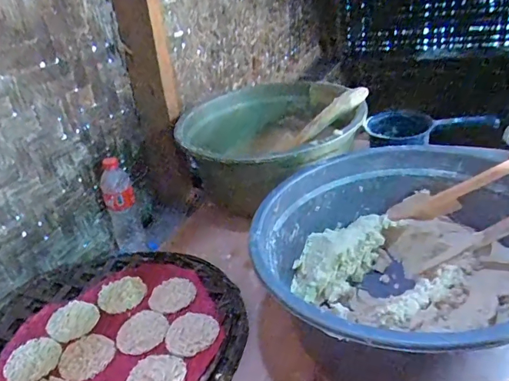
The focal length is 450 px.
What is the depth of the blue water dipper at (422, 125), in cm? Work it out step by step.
Endpoints: (362, 125), (500, 123)
Actual span ~ 29.2 cm
Span in the image = sqrt((500 - 362)**2 + (125 - 123)**2) = 138 px
Distance from the camera = focal length * actual span / span in the image = 450 * 29.2 / 138 = 95.2 cm
